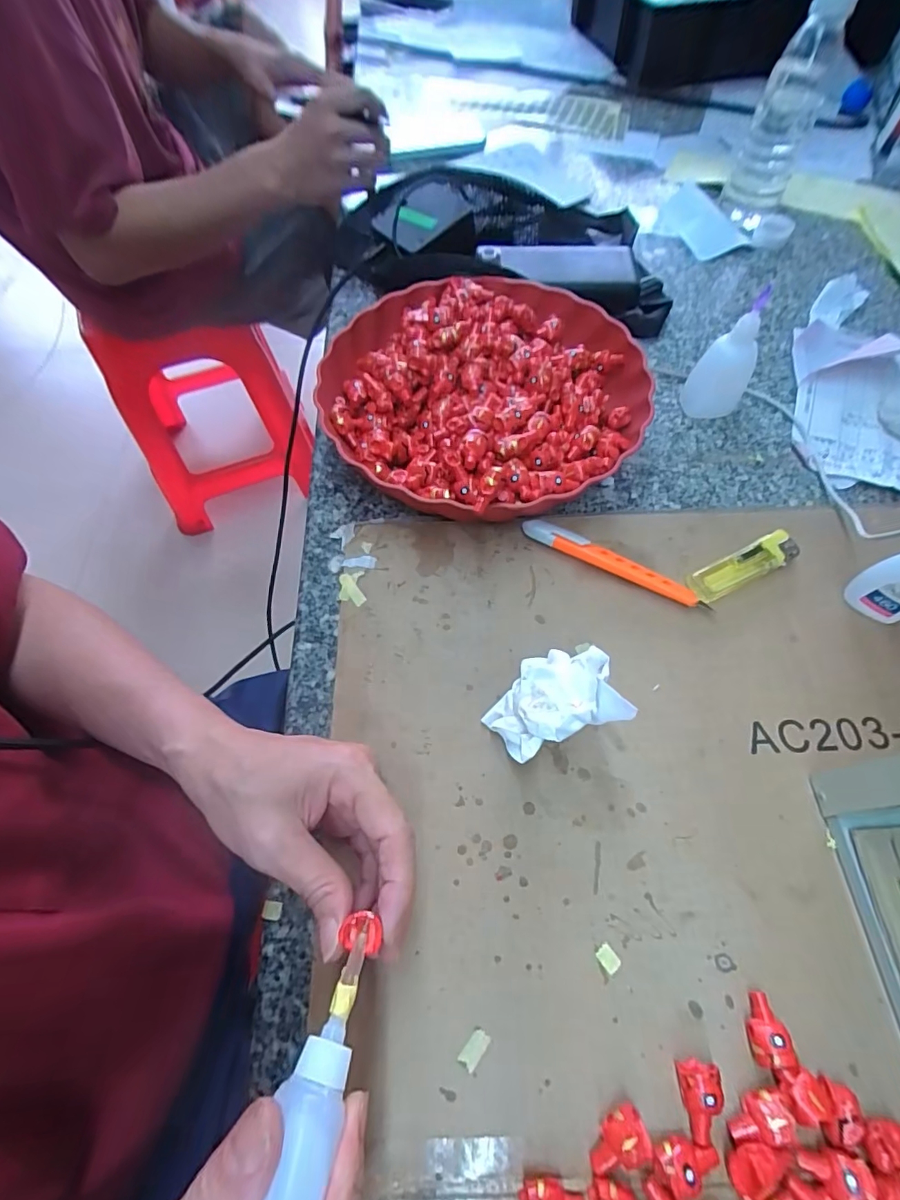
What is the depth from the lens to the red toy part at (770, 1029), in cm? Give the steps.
Edges: (751, 990), (779, 1071)
Actual span across the view ≈ 3.8 cm
Span in the image = √((779 − 751)² + (1071 − 990)²) = 86 px
Focal length ≈ 510 px
Depth = focal length × actual span / span in the image = 510 × 3.8 / 86 = 22.5 cm
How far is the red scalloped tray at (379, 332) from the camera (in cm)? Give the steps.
Edges: (314, 400), (653, 400)
Actual span across the view ≈ 26.1 cm
Span in the image = 653 − 314 = 339 px
Depth = focal length × actual span / span in the image = 510 × 26.1 / 339 = 39.3 cm
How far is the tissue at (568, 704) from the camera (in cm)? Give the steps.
Edges: (482, 724), (609, 673)
Actual span across the view ≈ 7.4 cm
Span in the image = √((609 − 482)² + (724 − 673)²) = 137 px
Depth = focal length × actual span / span in the image = 510 × 7.4 / 137 = 27.5 cm
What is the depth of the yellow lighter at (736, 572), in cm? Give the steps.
Edges: (693, 591), (794, 540)
Actual span across the view ≈ 7.5 cm
Span in the image = √((794 − 693)² + (591 − 540)²) = 113 px
Depth = focal length × actual span / span in the image = 510 × 7.5 / 113 = 33.8 cm
